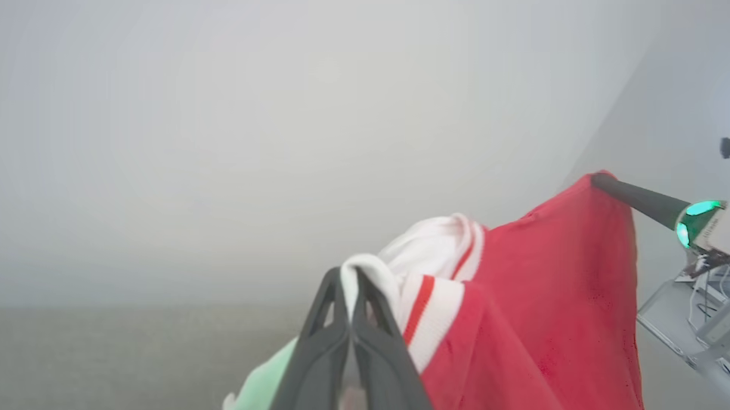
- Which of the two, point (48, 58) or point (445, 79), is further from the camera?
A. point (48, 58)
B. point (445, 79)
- B. point (445, 79)
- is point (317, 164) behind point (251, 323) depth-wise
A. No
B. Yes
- B. Yes
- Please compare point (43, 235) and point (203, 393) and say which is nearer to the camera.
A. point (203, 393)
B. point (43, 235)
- A. point (203, 393)
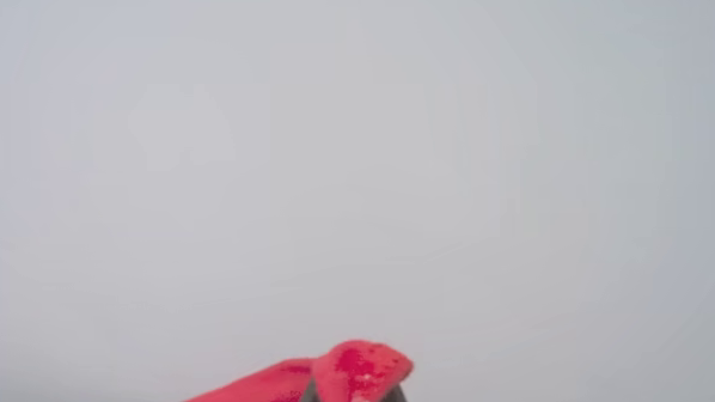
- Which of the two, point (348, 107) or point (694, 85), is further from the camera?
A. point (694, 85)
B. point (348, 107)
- B. point (348, 107)
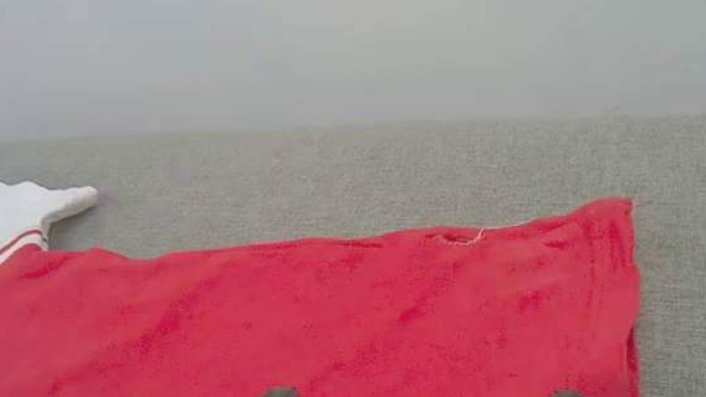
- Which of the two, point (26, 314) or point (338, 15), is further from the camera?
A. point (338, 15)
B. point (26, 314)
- A. point (338, 15)
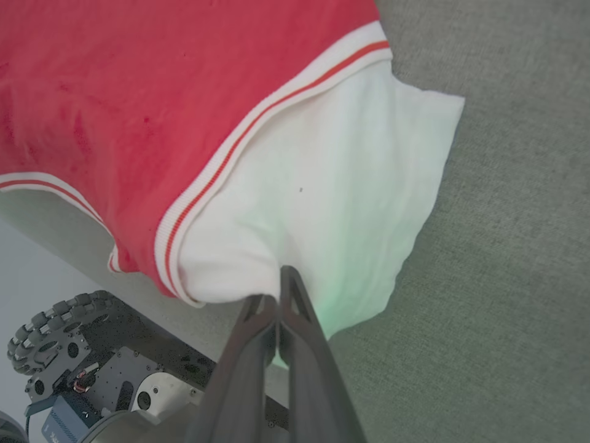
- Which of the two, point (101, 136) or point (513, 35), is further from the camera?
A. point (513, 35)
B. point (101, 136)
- B. point (101, 136)
